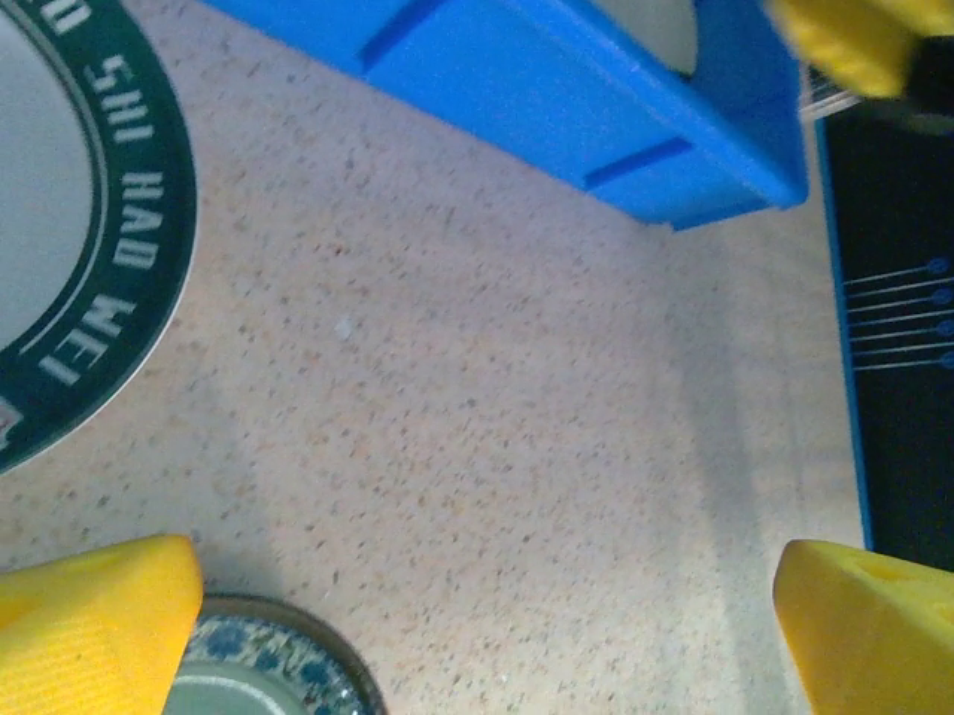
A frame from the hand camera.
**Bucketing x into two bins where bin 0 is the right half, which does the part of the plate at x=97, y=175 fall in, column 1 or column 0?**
Column 1.

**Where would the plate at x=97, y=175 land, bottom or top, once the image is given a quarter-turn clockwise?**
Top.

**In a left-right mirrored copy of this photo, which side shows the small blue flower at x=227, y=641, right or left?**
Right.

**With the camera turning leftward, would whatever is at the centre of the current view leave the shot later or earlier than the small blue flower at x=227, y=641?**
Earlier.

